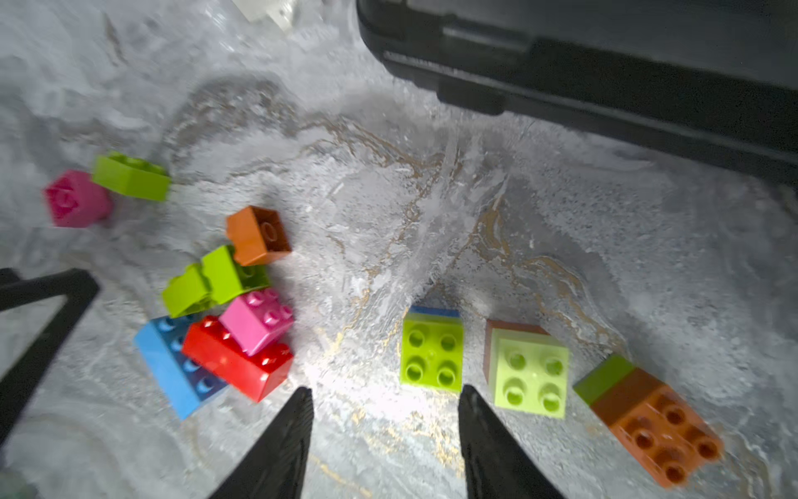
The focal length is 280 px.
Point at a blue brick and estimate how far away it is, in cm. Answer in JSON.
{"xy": [189, 385], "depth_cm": 17.9}
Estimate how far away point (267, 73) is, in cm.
20.6
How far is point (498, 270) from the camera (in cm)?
17.4
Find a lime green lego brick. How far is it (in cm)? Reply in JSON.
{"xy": [126, 175], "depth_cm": 19.1}
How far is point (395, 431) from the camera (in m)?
0.185
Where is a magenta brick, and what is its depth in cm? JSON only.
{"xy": [256, 319], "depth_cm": 17.1}
